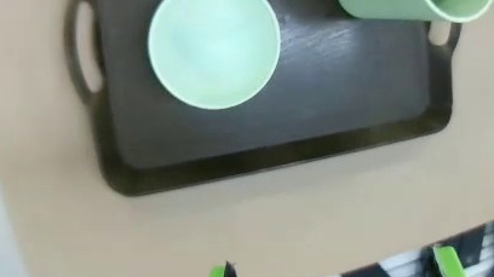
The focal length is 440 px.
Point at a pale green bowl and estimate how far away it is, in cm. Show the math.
Position in the image: (214, 34)
Edges: (148, 42), (280, 42)
Size in pixels = 280 - 148 = 132 px
Physical size ≈ 12.0 cm
Depth = focal length * physical size / size in pixels = 440 * 12.0 / 132 = 40.0 cm
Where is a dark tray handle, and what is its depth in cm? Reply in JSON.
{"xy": [85, 73], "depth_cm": 37.5}
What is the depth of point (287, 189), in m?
0.503
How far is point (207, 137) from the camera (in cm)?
43.8
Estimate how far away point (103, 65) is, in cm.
38.2
